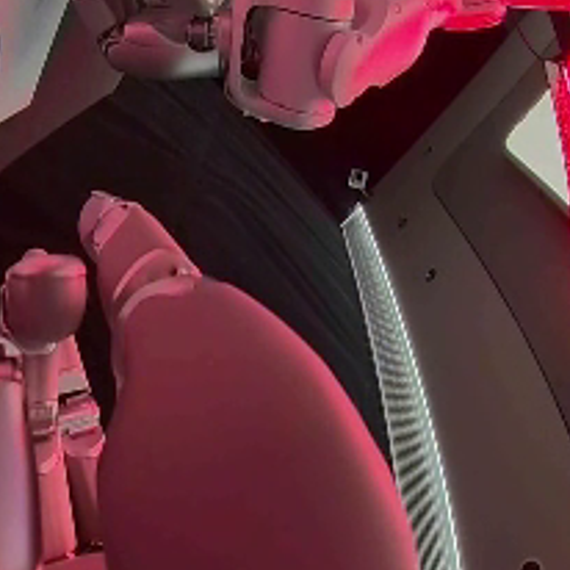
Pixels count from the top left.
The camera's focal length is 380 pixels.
Question: If you measured from the camera, would the spot at (128, 142) or the spot at (300, 231) be closer?
Answer: spot at (128, 142)

Question: Is the spot at (29, 15) more than 0.1 metres from where the picture was taken?
Answer: yes

Question: Tell me how far into the scene the spot at (239, 200) sits, measured from the camera. (in m)
Answer: 1.87

Question: Need depth of the spot at (255, 172) from the camera. (in m)
Answer: 2.24

Question: How far from the camera would you say the spot at (142, 161) is? (in m)
Answer: 1.35

Question: Range to the spot at (419, 89)? (in m)
Answer: 3.05

Question: The spot at (300, 231) to the spot at (419, 89), how far? (in m)
Answer: 1.64

